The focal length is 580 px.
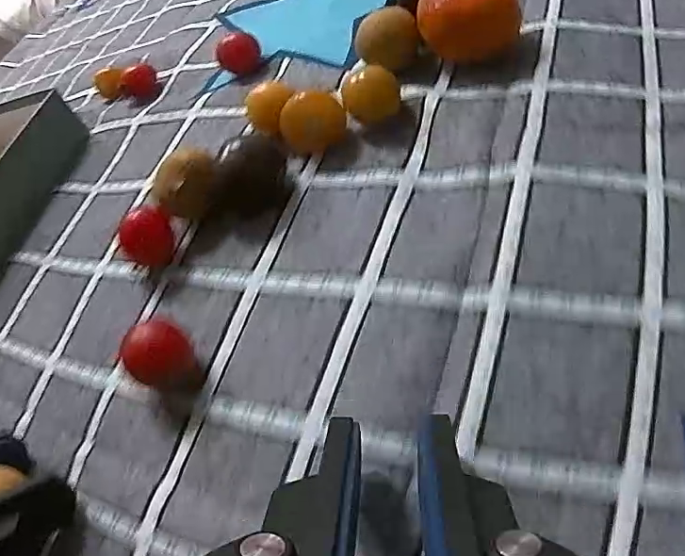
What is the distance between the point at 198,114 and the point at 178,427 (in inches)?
6.01

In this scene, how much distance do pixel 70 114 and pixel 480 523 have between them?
0.284 m

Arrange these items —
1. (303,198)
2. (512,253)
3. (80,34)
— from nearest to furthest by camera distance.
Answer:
(512,253) < (303,198) < (80,34)

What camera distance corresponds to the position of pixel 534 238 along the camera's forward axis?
0.152 metres

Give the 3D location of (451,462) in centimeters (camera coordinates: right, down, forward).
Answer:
(2.0, 3.4, 10.3)

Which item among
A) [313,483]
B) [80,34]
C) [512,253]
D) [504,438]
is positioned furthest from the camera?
[80,34]

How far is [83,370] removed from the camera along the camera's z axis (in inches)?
7.43

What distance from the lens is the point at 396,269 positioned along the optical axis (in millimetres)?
164

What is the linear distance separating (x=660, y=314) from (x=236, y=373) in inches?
4.56

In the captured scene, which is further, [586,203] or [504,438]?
[586,203]

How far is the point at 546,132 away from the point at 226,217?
113 mm

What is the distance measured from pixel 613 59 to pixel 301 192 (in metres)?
0.123

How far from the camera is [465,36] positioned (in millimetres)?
191

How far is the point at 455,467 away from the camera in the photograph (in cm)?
10.0

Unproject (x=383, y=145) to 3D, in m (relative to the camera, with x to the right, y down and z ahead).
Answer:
(0.014, -0.046, 0.197)

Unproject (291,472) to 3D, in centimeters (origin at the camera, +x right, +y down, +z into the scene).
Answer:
(-1.3, 4.8, 13.9)

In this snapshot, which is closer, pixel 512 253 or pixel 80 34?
pixel 512 253

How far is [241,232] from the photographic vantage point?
0.197 meters

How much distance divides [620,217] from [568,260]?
2.1cm

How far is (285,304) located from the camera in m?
0.171

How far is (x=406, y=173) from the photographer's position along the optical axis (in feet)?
0.605

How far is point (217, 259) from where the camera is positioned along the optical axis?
0.638 feet

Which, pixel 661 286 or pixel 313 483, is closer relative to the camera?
pixel 313 483
